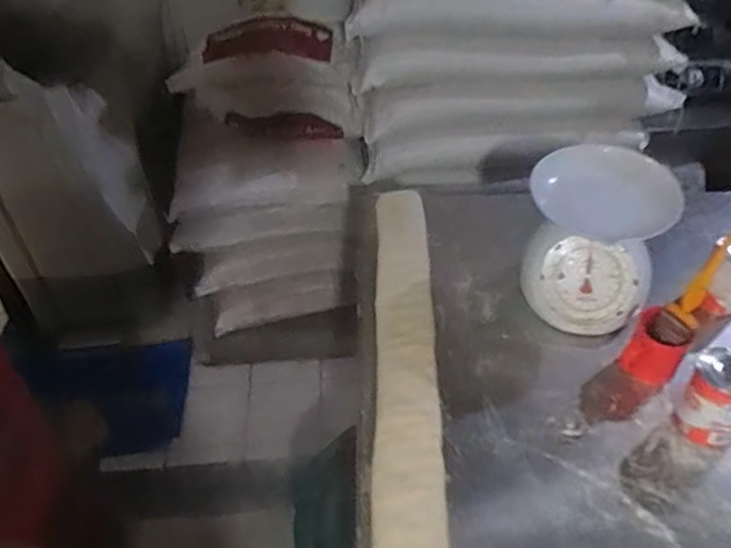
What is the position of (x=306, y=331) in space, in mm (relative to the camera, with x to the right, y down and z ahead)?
(-175, 171, 1983)

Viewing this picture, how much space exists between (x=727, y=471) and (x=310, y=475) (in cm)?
67.8

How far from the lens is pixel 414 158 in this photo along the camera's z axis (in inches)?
64.47

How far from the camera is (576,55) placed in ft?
4.814

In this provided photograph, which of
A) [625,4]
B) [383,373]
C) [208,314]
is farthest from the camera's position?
[208,314]

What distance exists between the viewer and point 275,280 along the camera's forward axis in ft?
6.347

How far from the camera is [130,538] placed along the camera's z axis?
1645 millimetres

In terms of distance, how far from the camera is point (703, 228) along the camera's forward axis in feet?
3.637

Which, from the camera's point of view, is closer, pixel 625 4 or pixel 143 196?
pixel 625 4

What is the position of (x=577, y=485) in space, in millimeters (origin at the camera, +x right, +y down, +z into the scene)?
(249, 248, 780)

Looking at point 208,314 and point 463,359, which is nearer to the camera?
point 463,359

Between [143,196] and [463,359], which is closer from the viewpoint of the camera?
[463,359]

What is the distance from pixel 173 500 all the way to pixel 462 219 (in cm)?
109.5

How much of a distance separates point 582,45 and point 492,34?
19.9 centimetres

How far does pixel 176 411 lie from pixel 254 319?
365 mm

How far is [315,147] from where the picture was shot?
5.712ft

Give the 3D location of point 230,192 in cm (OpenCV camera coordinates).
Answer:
(-34.2, -20.6, 170.5)

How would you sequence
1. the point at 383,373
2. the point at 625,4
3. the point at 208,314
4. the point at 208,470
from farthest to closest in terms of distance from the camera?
the point at 208,314, the point at 208,470, the point at 625,4, the point at 383,373

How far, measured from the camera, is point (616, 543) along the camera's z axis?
726mm

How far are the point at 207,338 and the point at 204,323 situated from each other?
0.046 m

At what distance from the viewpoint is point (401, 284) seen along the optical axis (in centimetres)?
99.6

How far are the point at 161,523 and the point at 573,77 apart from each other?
4.751 ft

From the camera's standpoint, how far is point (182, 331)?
203.0 cm
